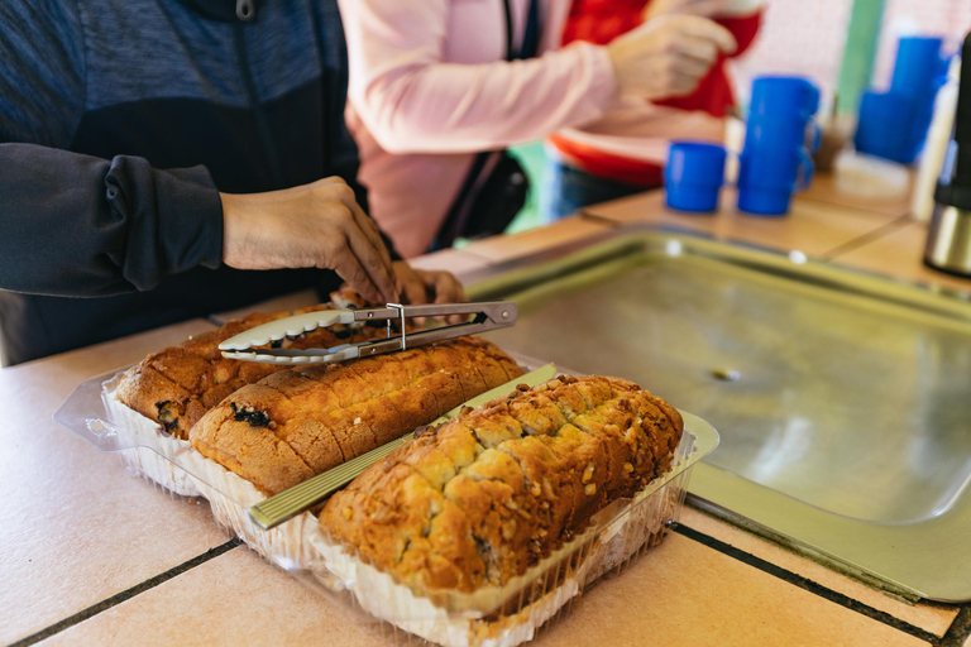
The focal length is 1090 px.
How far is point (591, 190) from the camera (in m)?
1.439
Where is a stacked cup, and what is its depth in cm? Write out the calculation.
Pixel: (776, 144)
Edge pixels: (763, 215), (789, 77)
Size in pixels = √((789 − 763)² + (215 − 77)²) = 140 px
Real size ≈ 15.7 cm
Depth = focal length × real size ÷ size in pixels = 1090 × 15.7 ÷ 140 = 122.2 cm
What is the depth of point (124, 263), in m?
0.751
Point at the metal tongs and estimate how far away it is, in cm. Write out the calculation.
Pixel: (371, 346)
Edge pixels: (219, 349), (517, 311)
Size in pixels = √((517 − 219)² + (349 − 311)²) = 300 px
Real size ≈ 20.3 cm
Depth = focal length × real size ÷ size in pixels = 1090 × 20.3 ÷ 300 = 73.8 cm
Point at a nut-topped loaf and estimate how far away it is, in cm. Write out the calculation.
Pixel: (505, 480)
Edge pixels: (340, 541), (677, 412)
Size in pixels = √((677 − 340)² + (541 − 412)²) = 361 px
Real size ≈ 21.6 cm
Depth = focal length × real size ÷ size in pixels = 1090 × 21.6 ÷ 361 = 65.2 cm
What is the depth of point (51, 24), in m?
0.832
